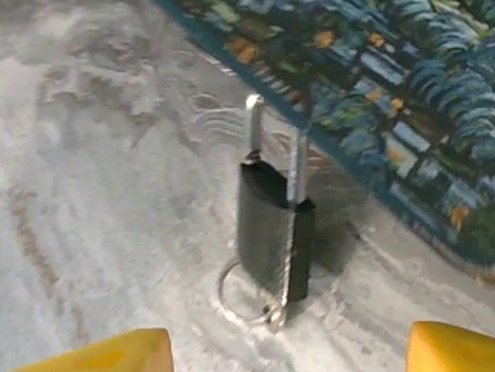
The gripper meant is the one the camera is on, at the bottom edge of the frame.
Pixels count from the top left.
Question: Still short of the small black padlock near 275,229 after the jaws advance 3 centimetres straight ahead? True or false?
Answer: True.

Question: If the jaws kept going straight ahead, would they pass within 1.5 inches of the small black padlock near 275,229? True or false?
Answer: True.

